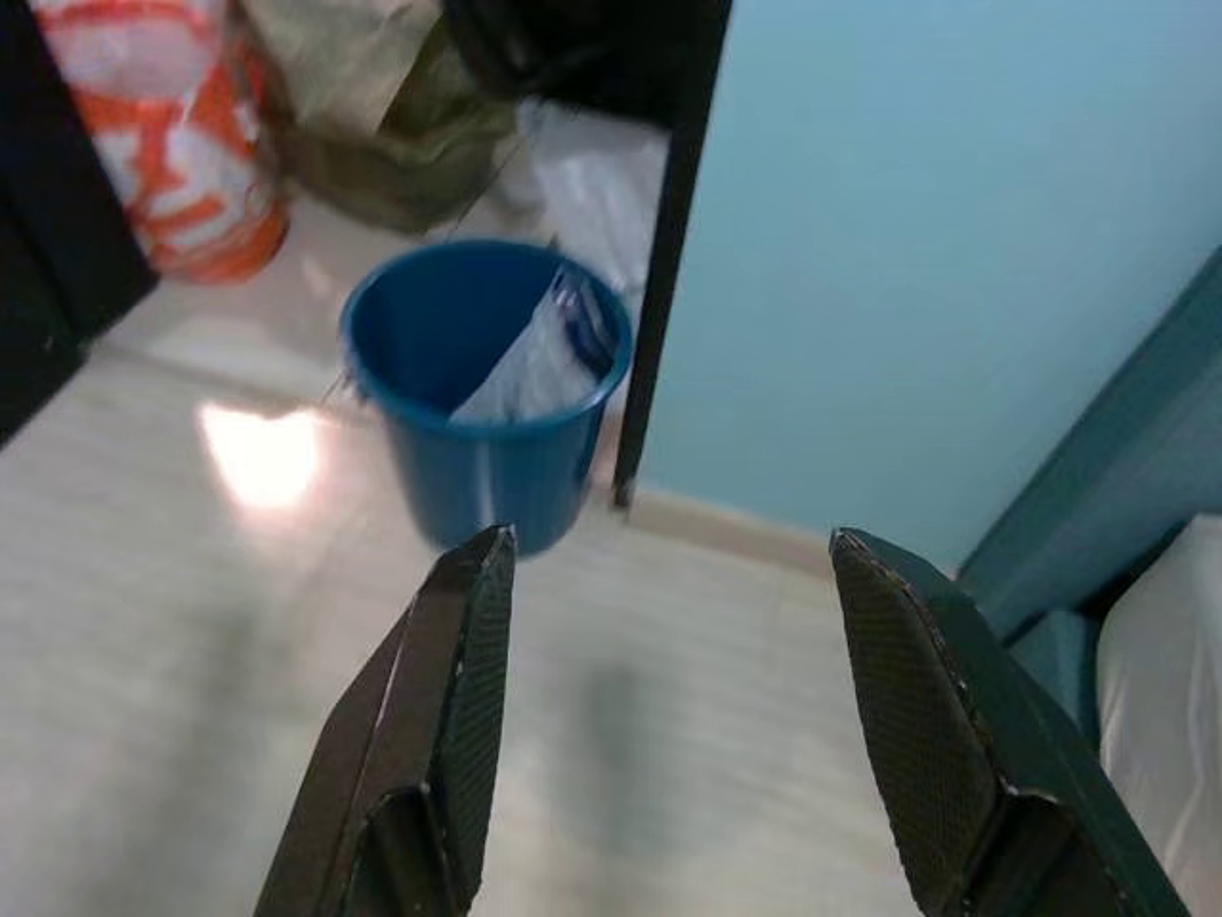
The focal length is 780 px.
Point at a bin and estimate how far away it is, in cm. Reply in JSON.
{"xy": [434, 316], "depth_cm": 92.0}
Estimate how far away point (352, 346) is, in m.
0.78
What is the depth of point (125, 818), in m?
0.75
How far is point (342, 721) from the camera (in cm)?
7.7
